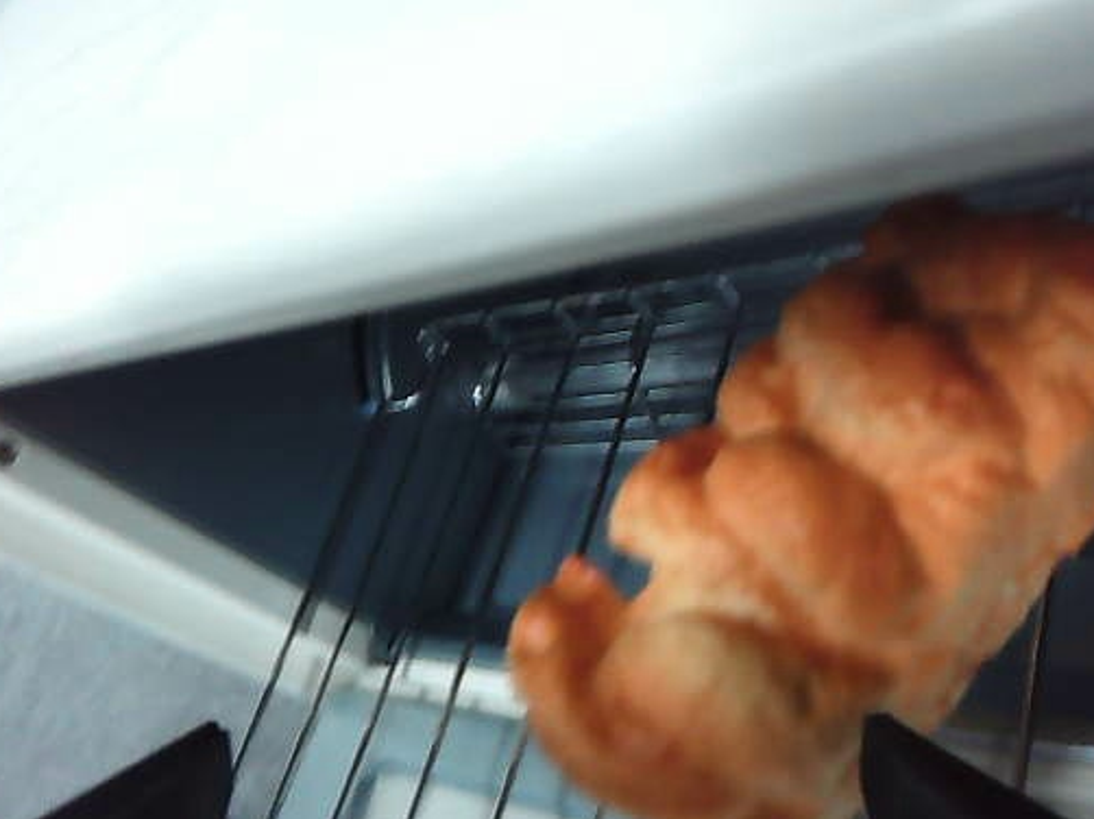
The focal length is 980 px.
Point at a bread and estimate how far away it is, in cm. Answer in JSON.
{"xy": [931, 432], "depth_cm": 12.4}
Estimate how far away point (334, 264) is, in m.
0.073
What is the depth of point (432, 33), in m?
0.071
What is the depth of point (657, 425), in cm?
28.7
